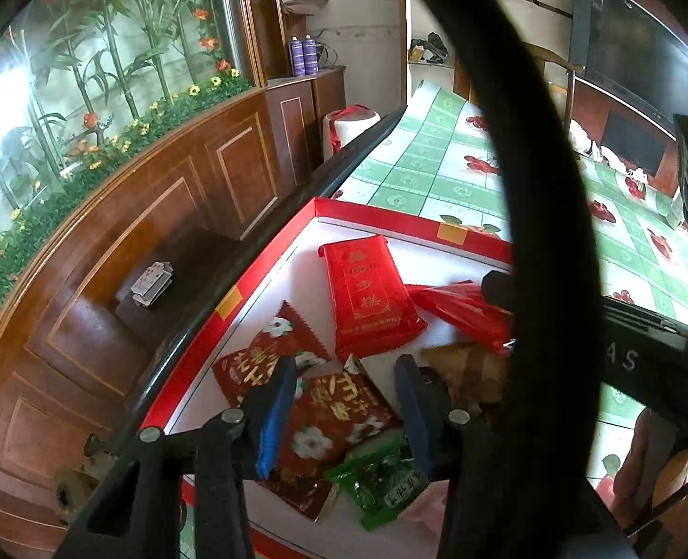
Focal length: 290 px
Relative to the spot at pixel x=308, y=231, the spot at pixel x=234, y=127 is further back by 0.679 meters.
Ranking the spot at pixel x=261, y=136 and the spot at pixel x=349, y=534 by depth, the farther comes out as the spot at pixel x=261, y=136.
Depth comparison of the spot at pixel x=468, y=209 and the spot at pixel x=163, y=175: the farther is the spot at pixel x=163, y=175.
From where the picture was taken, the spot at pixel x=136, y=126 is about 0.605 meters away.
The Euclidean distance from the spot at pixel x=261, y=136 to the spot at pixel x=349, y=534 measures 1.333 meters.
